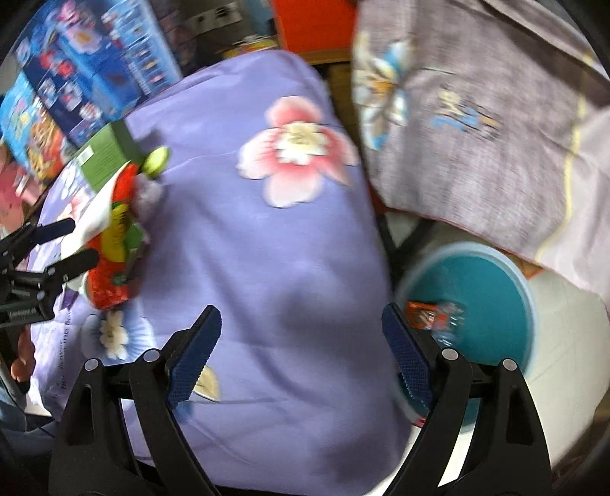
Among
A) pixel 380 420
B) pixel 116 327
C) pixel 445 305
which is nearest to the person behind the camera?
pixel 380 420

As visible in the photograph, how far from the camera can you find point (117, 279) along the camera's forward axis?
189 mm

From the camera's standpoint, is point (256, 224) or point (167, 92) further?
point (167, 92)

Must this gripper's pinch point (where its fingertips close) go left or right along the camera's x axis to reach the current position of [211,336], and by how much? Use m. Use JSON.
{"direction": "left", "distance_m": 0.043}

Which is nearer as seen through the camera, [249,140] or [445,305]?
[249,140]

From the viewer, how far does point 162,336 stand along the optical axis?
18.3 cm

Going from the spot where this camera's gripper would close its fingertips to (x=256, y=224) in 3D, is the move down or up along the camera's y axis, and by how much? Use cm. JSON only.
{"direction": "up", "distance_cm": 5.7}

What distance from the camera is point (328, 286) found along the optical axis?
18.0 centimetres

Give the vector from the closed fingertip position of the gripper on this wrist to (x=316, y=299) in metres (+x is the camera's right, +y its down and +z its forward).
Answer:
(0.010, 0.005, 0.048)

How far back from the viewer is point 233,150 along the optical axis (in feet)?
0.902

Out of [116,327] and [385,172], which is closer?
[116,327]

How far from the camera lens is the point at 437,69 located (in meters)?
0.303

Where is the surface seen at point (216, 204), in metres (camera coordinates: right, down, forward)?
(-0.093, -0.045, 0.242)

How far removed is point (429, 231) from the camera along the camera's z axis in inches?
18.21

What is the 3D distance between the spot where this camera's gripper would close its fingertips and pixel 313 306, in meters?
0.048

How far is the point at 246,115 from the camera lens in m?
0.284

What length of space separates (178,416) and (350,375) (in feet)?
0.520

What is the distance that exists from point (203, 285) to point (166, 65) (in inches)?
18.67

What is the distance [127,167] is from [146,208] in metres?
0.082

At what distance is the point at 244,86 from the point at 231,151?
0.159 metres

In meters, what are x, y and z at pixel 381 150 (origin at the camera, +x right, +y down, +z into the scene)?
(0.166, -0.198, 0.443)

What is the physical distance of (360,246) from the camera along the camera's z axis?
19.8 centimetres

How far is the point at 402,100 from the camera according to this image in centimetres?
37.2

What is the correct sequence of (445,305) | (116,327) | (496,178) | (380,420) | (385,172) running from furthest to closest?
(385,172) > (445,305) > (496,178) > (116,327) > (380,420)

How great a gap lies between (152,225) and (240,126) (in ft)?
0.569

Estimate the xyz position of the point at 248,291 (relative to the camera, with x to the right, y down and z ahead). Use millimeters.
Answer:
(-44, 38, 190)

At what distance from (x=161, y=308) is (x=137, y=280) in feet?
0.188
